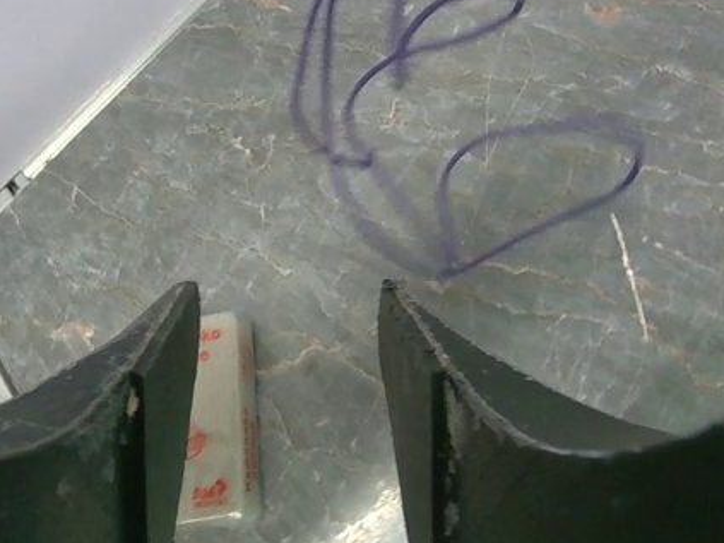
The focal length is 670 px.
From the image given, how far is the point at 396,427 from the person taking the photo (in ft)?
0.44

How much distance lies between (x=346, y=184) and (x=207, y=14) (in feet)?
0.68

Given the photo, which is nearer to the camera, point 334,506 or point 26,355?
point 334,506

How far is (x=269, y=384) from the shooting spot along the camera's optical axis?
1.276 ft

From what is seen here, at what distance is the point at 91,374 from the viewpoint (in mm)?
94

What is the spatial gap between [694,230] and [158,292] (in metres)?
0.31

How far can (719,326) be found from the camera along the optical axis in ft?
1.10

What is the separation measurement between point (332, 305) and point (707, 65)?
24.9cm

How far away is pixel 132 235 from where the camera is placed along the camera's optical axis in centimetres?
45.5

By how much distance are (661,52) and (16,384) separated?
0.46 m

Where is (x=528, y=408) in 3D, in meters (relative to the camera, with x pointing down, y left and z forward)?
(0.017, -0.020, 0.085)

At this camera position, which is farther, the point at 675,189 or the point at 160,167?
the point at 160,167

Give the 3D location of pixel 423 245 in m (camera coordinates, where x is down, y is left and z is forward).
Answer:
(-0.015, -0.035, 0.393)

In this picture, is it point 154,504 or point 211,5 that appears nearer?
point 154,504

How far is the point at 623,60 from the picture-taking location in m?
0.40

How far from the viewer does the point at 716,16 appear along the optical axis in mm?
390

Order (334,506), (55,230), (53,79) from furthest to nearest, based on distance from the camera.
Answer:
(53,79) > (55,230) > (334,506)

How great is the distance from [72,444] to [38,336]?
1.405ft

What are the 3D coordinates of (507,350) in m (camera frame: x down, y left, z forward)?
(0.040, -0.074, 0.359)

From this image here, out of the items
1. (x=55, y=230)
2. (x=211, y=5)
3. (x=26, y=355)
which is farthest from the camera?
(x=211, y=5)

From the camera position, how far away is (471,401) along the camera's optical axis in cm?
8.7

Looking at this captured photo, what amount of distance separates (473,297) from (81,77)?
404mm

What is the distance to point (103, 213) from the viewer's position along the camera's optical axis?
1.543 ft
